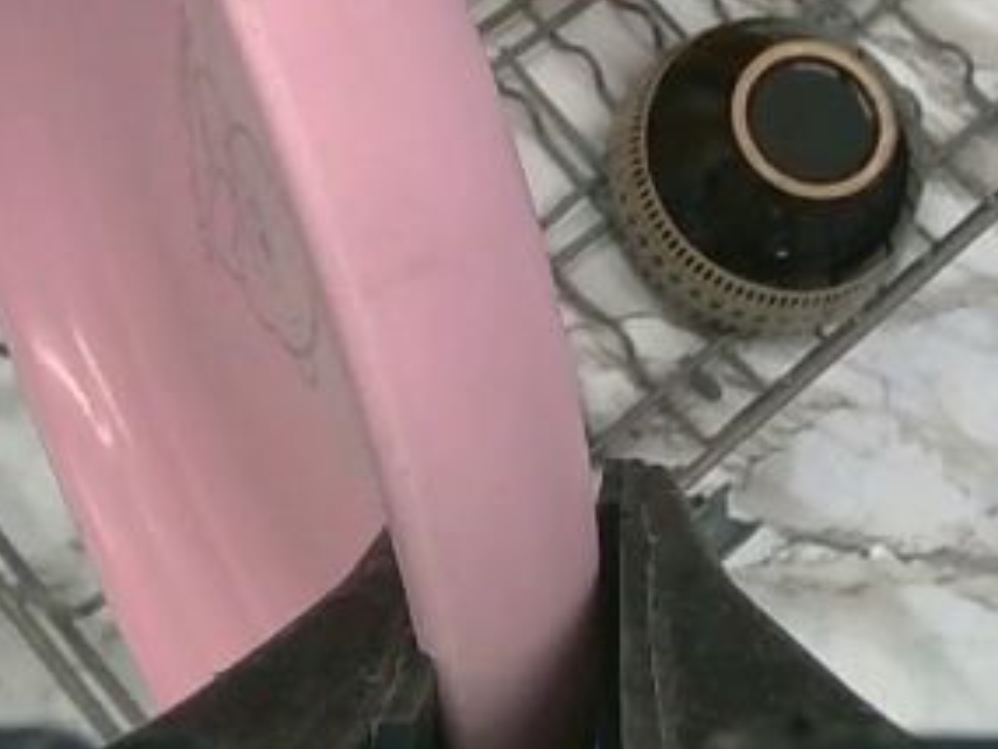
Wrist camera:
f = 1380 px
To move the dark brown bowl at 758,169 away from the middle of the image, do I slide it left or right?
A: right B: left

A

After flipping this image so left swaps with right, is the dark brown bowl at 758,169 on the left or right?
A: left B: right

A

